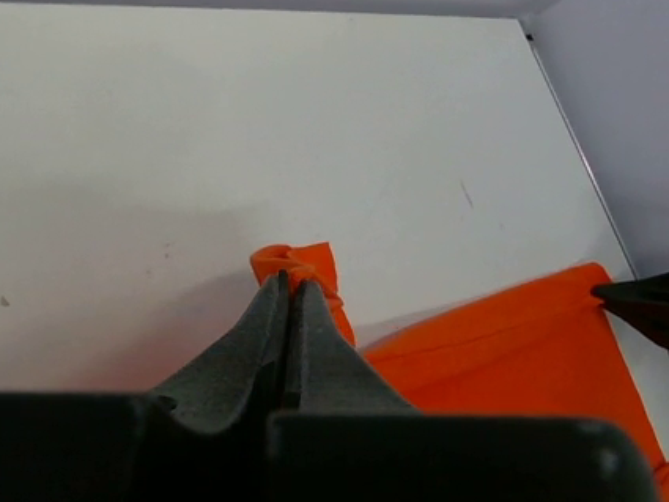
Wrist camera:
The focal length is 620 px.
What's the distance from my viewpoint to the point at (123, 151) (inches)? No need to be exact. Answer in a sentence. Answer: The point at (123, 151) sits 13 in from the camera.
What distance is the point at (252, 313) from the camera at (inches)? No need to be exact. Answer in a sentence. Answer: The distance from the camera to the point at (252, 313) is 5 in.
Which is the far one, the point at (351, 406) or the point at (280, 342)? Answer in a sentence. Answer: In terms of distance to the camera, between the point at (351, 406) and the point at (280, 342) the larger belongs to the point at (280, 342).
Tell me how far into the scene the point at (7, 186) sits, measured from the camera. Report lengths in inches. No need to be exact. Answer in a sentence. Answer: Relative to the camera, the point at (7, 186) sits at a depth of 11 in.
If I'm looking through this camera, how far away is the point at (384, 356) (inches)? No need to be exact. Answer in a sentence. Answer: The point at (384, 356) lies at roughly 15 in from the camera.
